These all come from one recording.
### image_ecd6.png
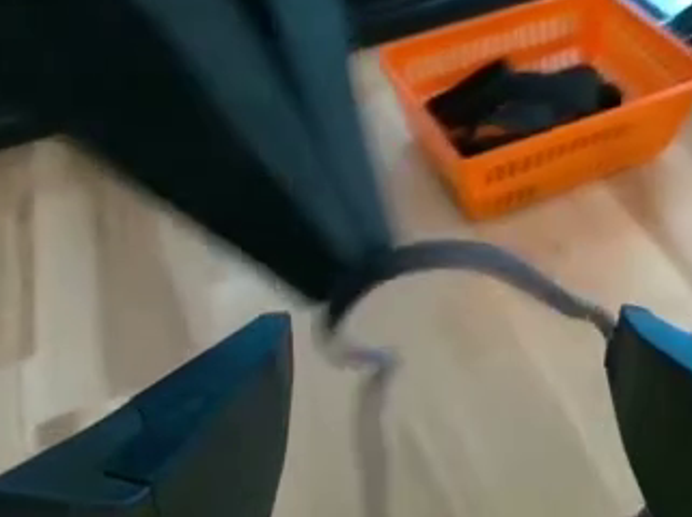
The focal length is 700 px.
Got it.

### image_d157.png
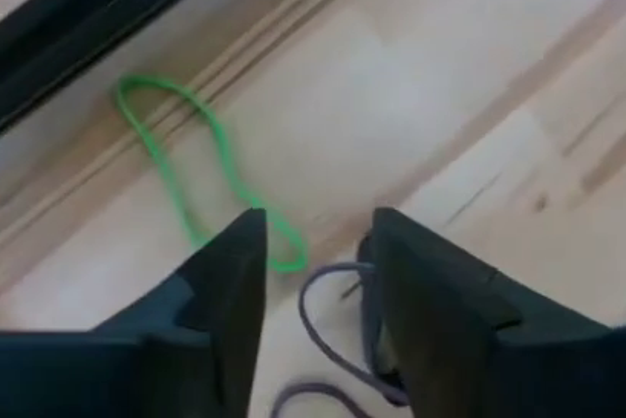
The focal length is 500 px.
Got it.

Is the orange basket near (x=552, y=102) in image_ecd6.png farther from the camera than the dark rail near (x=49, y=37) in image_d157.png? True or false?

True.

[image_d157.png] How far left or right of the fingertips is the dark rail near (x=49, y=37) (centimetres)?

7.1 centimetres left.

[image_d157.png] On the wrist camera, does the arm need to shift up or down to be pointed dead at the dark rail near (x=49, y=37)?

Up.

